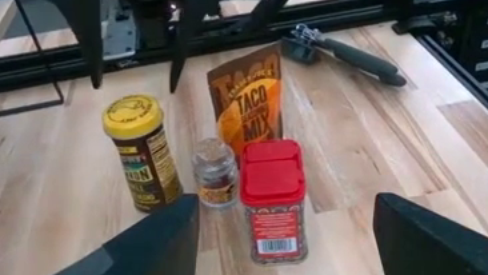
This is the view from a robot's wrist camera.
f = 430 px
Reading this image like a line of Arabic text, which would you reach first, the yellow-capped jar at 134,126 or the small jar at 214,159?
the small jar
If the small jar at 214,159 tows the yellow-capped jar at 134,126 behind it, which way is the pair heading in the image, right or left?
right
